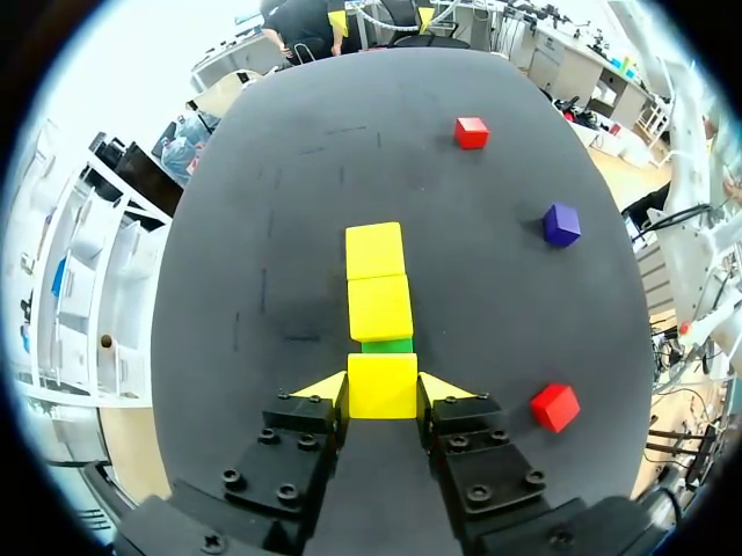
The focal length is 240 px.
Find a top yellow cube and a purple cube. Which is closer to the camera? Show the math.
Top yellow cube: at (375, 255), depth ≈ 12.8 cm
Purple cube: at (560, 220), depth ≈ 18.4 cm
Comparison: 12.8 < 18.4
Closer: top yellow cube
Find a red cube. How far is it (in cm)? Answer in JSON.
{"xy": [472, 133], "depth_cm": 23.1}
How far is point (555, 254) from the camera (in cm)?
20.7
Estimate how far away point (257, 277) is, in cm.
23.2
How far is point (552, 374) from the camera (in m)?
0.174
